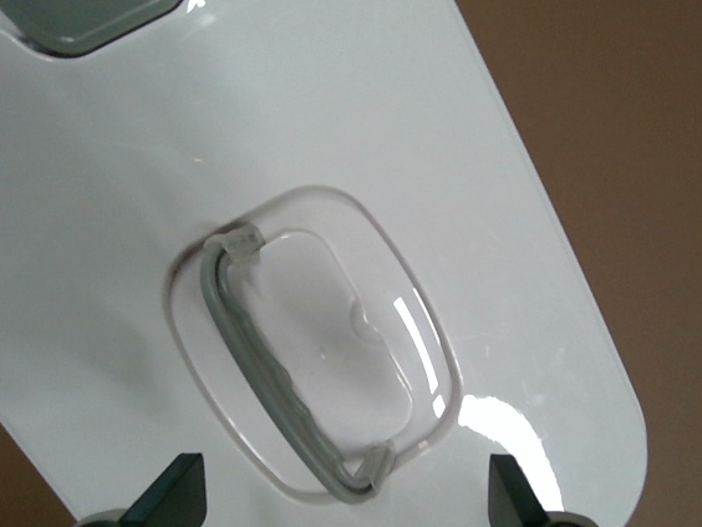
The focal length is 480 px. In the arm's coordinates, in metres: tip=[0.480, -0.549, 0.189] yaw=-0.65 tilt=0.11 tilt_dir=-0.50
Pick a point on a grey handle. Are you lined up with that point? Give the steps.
Grey handle: pixel (279, 379)
Spot straight below the gripper: (340, 415)
Error right in the picture ≈ -0.028 m
Error up in the picture ≈ 0.022 m
Picture right, in the arm's axes = (cos(yaw), sin(yaw)) = (cos(-0.65), sin(-0.65)) = (0.796, -0.605)
Picture up, in the arm's axes = (-sin(yaw), cos(yaw)) = (0.605, 0.796)
Move = error right × picture right + error up × picture up = -0.028 × (0.796, -0.605) + 0.022 × (0.605, 0.796) = (-0.009, 0.034) m
New position = tip + move = (0.480, -0.549) + (-0.009, 0.034) = (0.471, -0.515) m
Distance to move = √((-0.009)² + 0.034²) = 0.035 m
Lined up (within 0.02 m)? 0.035 ≥ 0.02, so no
